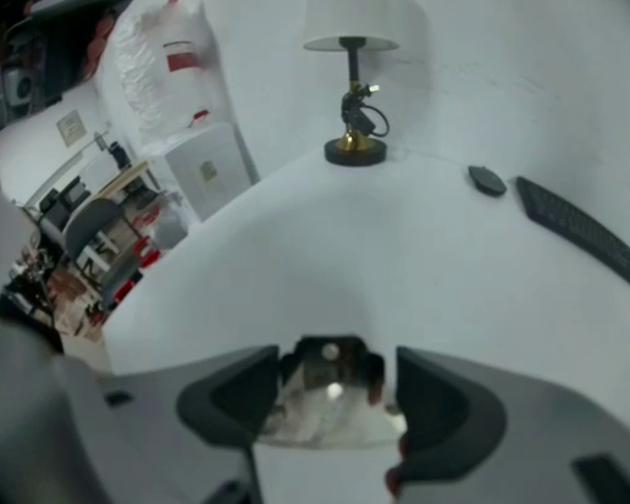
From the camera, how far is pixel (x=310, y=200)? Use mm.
267 mm
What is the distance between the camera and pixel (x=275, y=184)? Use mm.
315 mm
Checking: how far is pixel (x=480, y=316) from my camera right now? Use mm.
122 mm
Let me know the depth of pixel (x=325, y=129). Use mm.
448 mm
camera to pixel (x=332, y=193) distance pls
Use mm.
274 mm
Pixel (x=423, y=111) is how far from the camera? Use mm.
288 mm
